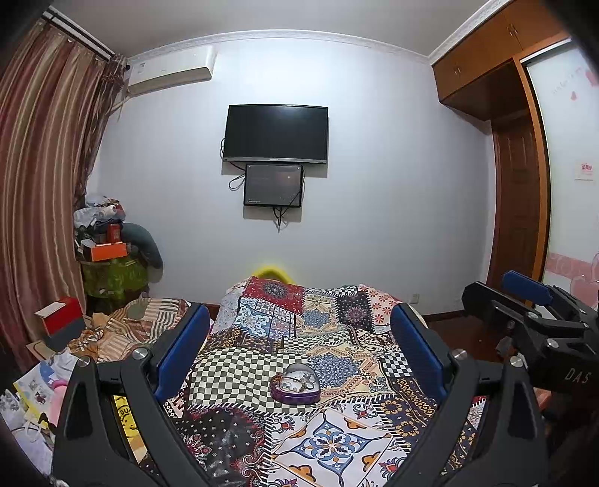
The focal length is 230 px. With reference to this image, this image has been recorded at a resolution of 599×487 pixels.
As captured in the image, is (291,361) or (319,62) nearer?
(291,361)

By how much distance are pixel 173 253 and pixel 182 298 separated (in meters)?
0.373

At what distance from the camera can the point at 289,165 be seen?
1513 mm

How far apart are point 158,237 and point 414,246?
81.36 inches

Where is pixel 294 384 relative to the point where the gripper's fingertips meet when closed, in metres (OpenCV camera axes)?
(-0.010, 0.254, 0.269)

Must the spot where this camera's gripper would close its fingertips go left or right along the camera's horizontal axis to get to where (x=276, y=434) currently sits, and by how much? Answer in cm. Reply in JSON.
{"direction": "left", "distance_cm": 3.9}

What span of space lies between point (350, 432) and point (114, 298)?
163.1 centimetres

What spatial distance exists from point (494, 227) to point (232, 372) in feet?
7.934

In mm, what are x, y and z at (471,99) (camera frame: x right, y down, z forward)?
(1496, -1239, 1283)

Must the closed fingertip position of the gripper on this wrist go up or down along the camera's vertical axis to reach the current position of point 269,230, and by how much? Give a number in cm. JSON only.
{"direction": "up", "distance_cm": 11.1}

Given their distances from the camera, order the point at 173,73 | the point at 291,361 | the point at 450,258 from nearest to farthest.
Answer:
the point at 291,361, the point at 173,73, the point at 450,258

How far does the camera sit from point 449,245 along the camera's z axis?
68.25 inches

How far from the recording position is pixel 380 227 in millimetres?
1675

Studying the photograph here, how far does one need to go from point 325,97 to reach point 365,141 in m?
0.461

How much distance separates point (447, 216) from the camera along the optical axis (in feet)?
5.545

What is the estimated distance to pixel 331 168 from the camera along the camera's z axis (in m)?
1.593

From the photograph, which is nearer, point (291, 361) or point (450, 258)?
point (291, 361)

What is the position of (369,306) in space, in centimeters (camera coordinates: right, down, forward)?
(29.3, 27.6, 91.3)

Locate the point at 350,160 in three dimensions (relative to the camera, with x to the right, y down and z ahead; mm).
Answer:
(368, -596, 1589)

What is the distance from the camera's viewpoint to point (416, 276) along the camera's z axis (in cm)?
175.9

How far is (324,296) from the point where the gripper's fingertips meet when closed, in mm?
883

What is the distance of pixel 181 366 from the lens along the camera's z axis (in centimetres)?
8.3

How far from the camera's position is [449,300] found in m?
1.829

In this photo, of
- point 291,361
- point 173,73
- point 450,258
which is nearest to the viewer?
point 291,361

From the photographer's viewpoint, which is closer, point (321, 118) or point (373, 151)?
point (321, 118)

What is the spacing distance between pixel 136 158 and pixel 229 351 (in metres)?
1.840

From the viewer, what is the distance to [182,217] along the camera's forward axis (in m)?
1.584
